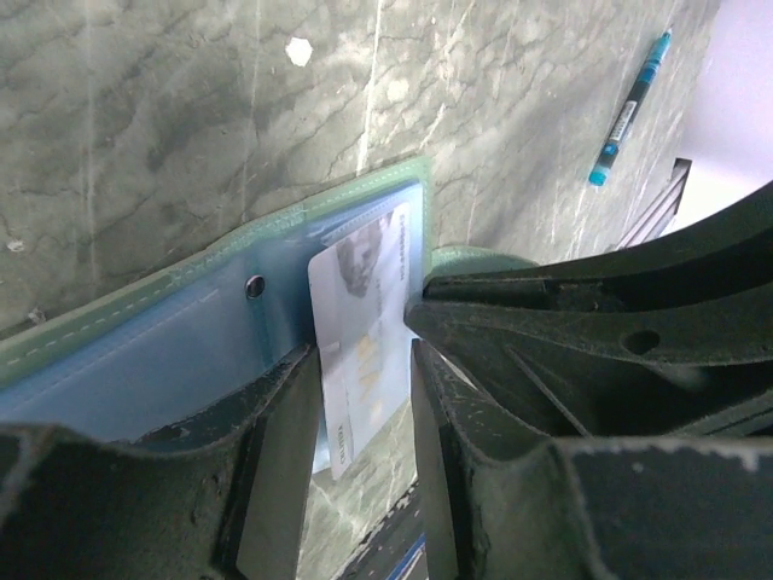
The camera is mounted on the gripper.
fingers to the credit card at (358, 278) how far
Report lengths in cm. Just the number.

2.5

